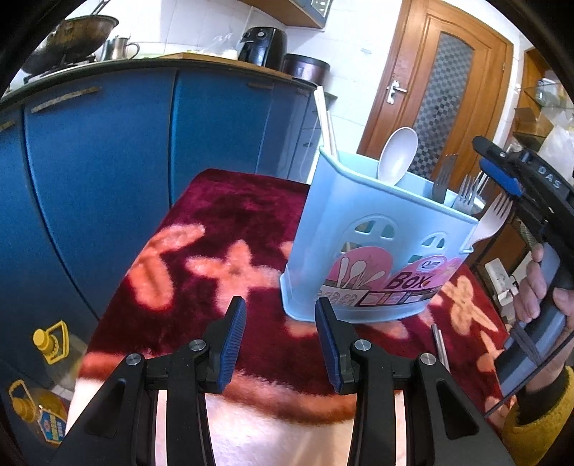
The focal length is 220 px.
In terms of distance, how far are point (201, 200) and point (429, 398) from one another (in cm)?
33.7

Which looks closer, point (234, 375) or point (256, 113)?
point (234, 375)

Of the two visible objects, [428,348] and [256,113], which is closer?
[428,348]

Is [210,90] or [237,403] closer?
[237,403]

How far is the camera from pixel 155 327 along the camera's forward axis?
147mm

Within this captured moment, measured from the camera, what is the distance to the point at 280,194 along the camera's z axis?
0.378 metres

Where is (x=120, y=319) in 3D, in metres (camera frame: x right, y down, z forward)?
(-0.134, 0.062, 0.140)

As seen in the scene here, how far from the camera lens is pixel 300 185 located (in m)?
0.426

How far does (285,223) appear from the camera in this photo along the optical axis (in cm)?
31.2

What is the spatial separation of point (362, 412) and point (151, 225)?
0.685 m

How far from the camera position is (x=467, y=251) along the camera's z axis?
0.166 meters

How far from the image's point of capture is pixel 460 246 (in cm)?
15.5

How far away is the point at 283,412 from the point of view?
120 millimetres

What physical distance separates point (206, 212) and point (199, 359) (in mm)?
251

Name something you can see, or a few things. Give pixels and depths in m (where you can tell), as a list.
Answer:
- white spoon (398, 154): 0.152 m
- light blue utensil holder (373, 247): 0.142 m
- red patterned cloth (215, 222): 0.278 m
- white plastic fork (493, 219)
- metal utensil handle (440, 344): 0.182 m

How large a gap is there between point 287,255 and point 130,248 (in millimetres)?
528

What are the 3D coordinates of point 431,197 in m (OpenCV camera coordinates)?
(0.157, -0.050, 0.192)

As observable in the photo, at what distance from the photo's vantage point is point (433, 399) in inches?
1.70
